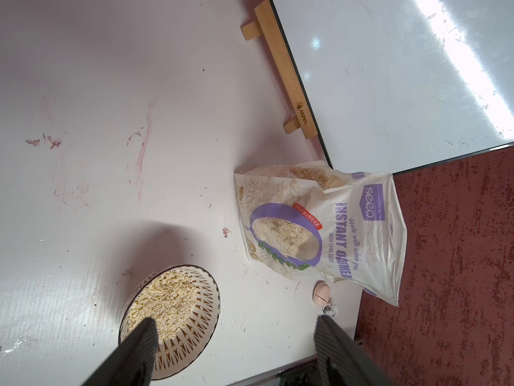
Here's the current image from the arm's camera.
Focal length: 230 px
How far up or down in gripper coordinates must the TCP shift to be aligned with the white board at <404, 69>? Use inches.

The gripper's vertical error to the white board at <404, 69>, expressed in its own frame, is 4 in up.

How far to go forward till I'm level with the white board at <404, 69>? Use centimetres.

Along where the gripper points, the separation between its tips and the white board at <404, 69> is 29 cm.

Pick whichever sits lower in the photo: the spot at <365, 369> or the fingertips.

In the photo, the spot at <365, 369> appears lower than the fingertips.

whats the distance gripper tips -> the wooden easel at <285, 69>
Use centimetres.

The distance separating the wooden easel at <285, 69> from the fingertips is 33 cm.

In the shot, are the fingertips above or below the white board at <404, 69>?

In the shot, the fingertips are below the white board at <404, 69>.

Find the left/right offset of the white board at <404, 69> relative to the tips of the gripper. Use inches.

Centering the tool tip on the white board at <404, 69> calls for a sideways translation of 9 in right.

